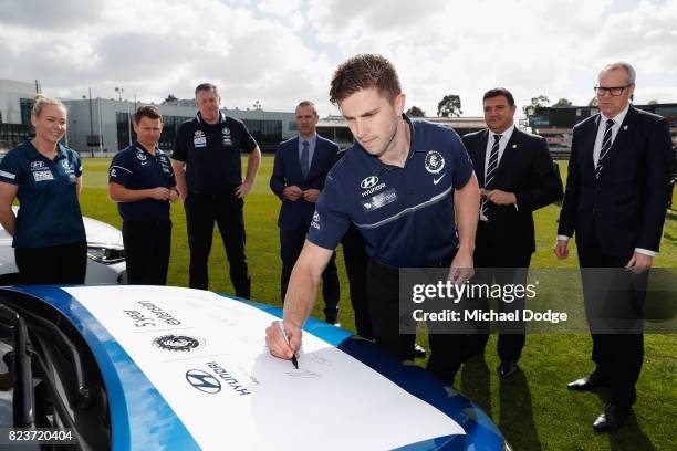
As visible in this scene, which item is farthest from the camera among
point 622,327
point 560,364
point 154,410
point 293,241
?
point 293,241

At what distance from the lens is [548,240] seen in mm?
8727

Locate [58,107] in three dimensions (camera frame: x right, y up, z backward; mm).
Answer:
(-2113, 888, -3625)

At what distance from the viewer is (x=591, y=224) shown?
10.4ft

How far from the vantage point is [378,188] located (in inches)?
86.2

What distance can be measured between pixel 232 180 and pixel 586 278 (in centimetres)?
346

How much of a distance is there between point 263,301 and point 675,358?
376 centimetres

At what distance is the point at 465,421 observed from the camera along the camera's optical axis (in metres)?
1.55

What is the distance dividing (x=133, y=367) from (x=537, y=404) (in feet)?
8.64

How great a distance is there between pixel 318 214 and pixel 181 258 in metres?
5.60

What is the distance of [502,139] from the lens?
3748 millimetres

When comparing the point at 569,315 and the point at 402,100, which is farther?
the point at 569,315

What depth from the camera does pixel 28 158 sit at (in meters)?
3.42

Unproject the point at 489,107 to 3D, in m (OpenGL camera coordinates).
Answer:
(1.18, 0.92, -3.75)

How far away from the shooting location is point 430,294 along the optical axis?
2.36 metres

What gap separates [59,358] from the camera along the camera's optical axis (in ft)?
5.08

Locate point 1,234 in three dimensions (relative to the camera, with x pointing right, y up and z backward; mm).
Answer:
(-2763, -77, -3945)

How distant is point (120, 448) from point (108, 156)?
66778mm

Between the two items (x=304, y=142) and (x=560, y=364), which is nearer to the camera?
(x=560, y=364)

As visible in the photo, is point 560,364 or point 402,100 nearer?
point 402,100

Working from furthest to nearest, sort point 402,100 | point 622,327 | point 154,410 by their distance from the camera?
point 622,327 → point 402,100 → point 154,410

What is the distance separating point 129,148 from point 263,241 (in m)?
4.44

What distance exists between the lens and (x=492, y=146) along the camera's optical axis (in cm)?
378
